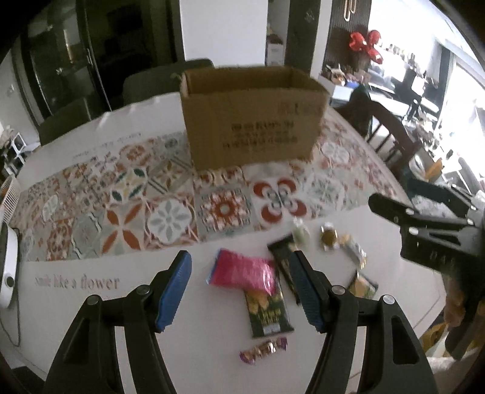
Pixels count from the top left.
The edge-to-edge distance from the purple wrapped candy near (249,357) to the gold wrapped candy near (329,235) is 138 mm.
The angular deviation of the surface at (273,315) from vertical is 89 deg.
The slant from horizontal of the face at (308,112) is 89 deg.
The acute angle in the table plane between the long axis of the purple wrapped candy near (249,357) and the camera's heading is 64 deg.
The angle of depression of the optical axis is 54 deg.
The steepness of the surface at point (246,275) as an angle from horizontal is 11 deg.
